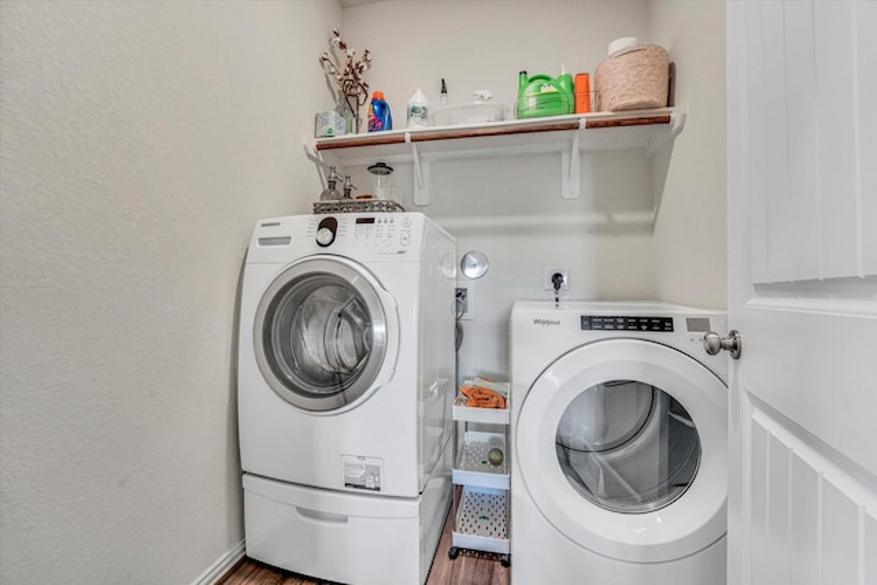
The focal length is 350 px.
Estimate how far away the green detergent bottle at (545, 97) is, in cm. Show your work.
Edge pixels: (517, 95), (574, 95)
Physical size ~ 23.6 cm
Size in pixels = 574 - 517 = 57 px
Depth = focal length * physical size / size in pixels = 350 * 23.6 / 57 = 144.9 cm
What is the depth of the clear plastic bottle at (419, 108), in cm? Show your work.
Edge pixels: (417, 88), (417, 127)
Physical size ~ 17.9 cm
Size in pixels = 127 - 88 = 39 px
Depth = focal length * physical size / size in pixels = 350 * 17.9 / 39 = 160.6 cm
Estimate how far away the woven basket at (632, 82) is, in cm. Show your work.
Edge pixels: (593, 78), (669, 77)
Physical size ~ 28.6 cm
Size in pixels = sqrt((669 - 593)**2 + (78 - 77)**2) = 76 px
Depth = focal length * physical size / size in pixels = 350 * 28.6 / 76 = 131.7 cm
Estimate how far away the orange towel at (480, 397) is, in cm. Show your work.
Edge pixels: (462, 396), (505, 398)
Physical size ~ 15.9 cm
Size in pixels = sqrt((505 - 462)**2 + (398 - 396)**2) = 43 px
Depth = focal length * physical size / size in pixels = 350 * 15.9 / 43 = 129.4 cm
